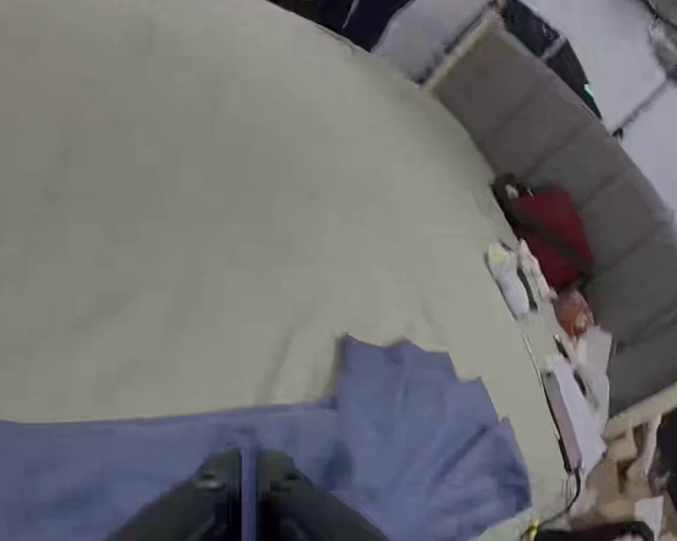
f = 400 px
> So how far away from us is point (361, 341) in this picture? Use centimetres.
32.6
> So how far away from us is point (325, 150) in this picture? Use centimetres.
49.2
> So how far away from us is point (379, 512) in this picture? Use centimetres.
23.7
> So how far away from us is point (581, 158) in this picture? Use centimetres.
90.8
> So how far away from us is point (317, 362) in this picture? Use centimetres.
28.6
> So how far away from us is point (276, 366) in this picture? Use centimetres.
25.9
